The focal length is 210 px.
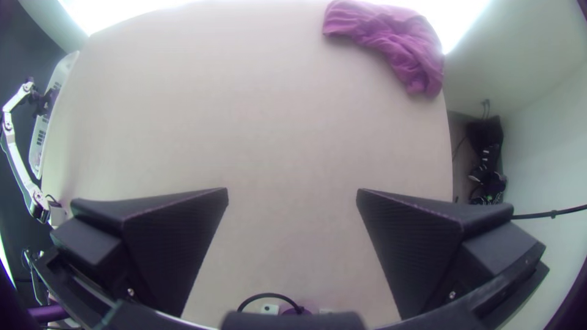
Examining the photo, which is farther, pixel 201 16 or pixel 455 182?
pixel 455 182

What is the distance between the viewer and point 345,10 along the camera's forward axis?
0.36 meters

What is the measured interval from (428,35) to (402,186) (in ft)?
0.99

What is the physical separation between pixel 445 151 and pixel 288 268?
33.4 cm

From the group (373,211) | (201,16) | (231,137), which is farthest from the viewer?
(201,16)

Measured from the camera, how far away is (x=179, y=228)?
62 millimetres

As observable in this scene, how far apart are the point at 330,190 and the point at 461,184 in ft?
4.62

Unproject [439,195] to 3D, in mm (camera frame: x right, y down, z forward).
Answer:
(250, 96, 289)

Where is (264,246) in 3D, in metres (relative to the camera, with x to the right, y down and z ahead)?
(-0.044, 0.157, 0.280)

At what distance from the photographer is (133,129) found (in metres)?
0.34

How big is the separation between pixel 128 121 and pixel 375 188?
0.50 meters

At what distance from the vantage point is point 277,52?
37.7 cm

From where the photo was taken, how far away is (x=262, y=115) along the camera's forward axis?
34.0cm

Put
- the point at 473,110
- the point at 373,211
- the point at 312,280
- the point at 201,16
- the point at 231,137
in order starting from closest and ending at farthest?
the point at 373,211
the point at 312,280
the point at 231,137
the point at 201,16
the point at 473,110

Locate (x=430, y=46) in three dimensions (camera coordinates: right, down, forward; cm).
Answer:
(26.0, -18.0, 31.0)

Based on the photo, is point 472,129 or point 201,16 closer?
point 201,16

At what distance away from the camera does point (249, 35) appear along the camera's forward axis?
1.291 feet

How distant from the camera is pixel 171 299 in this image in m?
0.05

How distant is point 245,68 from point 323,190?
10.08 inches

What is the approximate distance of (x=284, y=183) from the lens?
0.31m

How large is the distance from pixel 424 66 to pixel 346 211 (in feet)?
0.93

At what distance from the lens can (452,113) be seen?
119.1 cm
